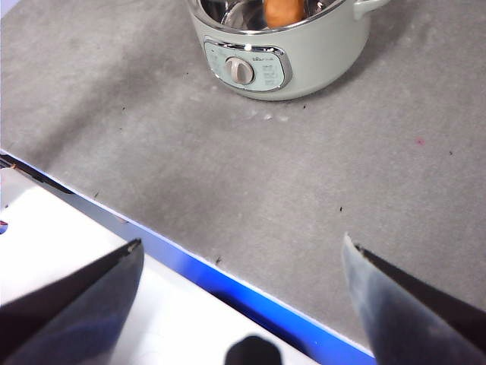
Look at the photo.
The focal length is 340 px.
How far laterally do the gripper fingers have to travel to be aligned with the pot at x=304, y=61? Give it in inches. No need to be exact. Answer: I'd say 3in right.
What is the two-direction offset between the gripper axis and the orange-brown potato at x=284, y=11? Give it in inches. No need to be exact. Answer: You'd move 2in right and 5in up.
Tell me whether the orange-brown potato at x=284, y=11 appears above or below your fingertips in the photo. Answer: In the photo, the orange-brown potato at x=284, y=11 is above the fingertips.
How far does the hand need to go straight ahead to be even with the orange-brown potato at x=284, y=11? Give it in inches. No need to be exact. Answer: Close to 16in.
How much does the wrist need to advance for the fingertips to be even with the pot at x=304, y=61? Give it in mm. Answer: Close to 329mm.
